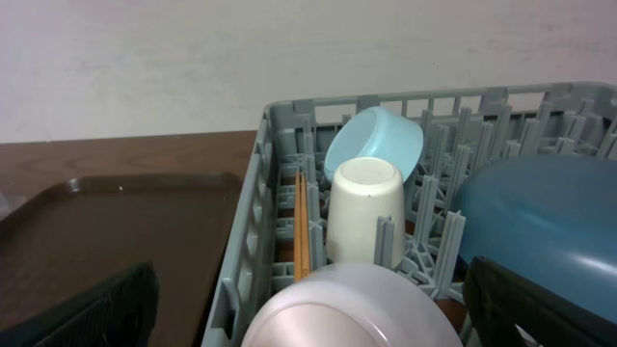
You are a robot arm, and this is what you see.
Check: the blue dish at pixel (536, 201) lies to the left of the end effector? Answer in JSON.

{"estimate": false}

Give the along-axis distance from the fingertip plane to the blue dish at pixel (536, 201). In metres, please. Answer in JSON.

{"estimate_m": 0.130}

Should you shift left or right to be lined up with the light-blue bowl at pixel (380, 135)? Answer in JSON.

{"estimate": "right"}

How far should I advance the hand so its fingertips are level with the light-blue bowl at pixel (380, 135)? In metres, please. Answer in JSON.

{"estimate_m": 0.220}

